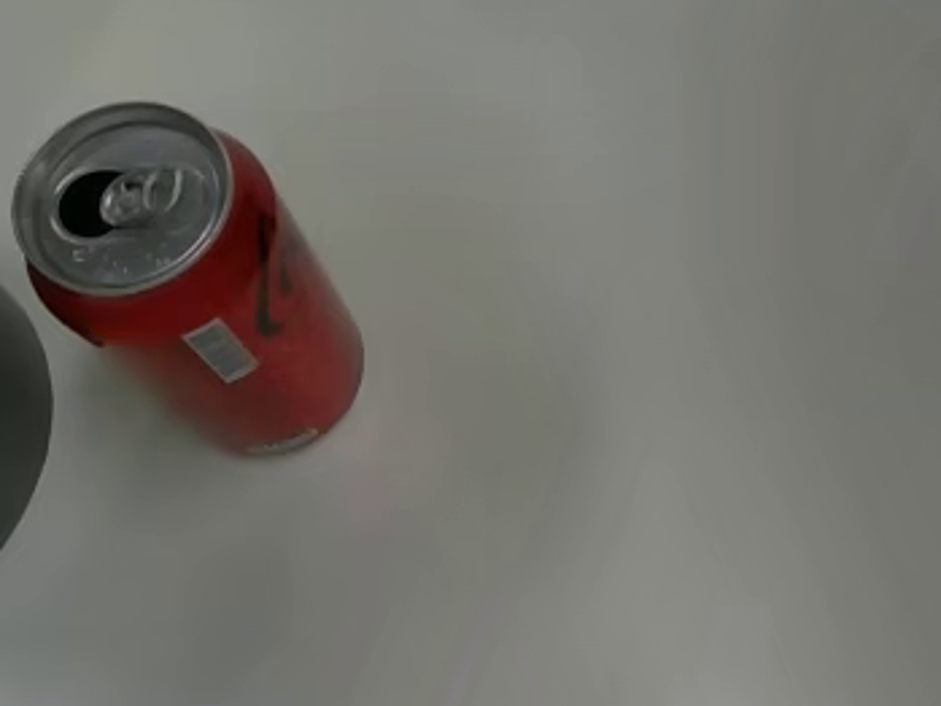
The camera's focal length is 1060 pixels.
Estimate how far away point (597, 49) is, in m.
0.420
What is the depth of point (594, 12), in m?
0.427
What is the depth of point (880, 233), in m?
0.393
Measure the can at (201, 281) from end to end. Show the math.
Physical size ≈ 12.3 cm
Opposite edges: (55, 136), (339, 419)
Apparent size = sqrt((339 - 55)^2 + (419 - 136)^2) = 401 px
